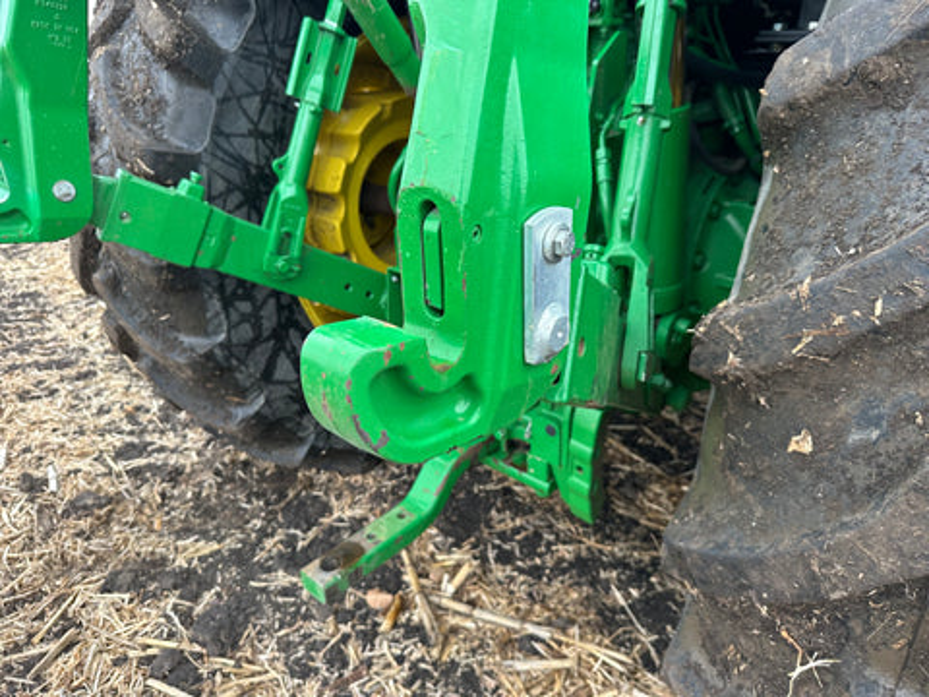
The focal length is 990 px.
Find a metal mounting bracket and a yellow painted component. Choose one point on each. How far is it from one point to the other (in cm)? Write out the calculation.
Metal mounting bracket: pixel (548, 283), depth ≈ 109.4 cm
Yellow painted component: pixel (357, 173), depth ≈ 184.5 cm
Offset in the image plane ≈ 38.9 cm
Depth offset = 184.5 - 109.4 = 75.1 cm
Total distance = sqrt(offset in the image plane^2 + depth offset^2) = sqrt(38.9^2 + 75.1^2) = 84.6 cm
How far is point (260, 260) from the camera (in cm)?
159.3
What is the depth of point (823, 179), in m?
1.169
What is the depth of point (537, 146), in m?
1.055
